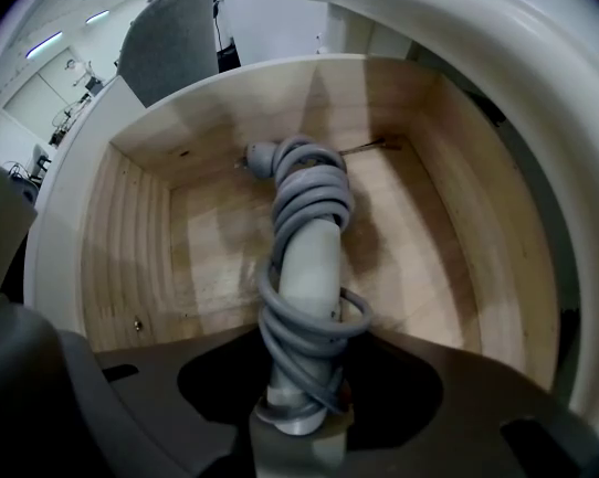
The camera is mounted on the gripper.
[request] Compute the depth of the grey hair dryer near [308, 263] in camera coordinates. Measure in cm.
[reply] Somewhere near 8.7 cm.
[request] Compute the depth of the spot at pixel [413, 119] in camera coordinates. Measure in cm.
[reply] Somewhere near 11.7 cm.
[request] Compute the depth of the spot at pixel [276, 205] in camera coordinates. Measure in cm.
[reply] Somewhere near 9.6 cm.
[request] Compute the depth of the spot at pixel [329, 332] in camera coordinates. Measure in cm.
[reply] Somewhere near 7.0 cm.
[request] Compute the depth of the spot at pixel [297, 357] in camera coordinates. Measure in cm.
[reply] Somewhere near 7.4 cm.
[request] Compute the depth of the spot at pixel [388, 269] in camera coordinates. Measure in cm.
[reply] Somewhere near 11.1 cm.
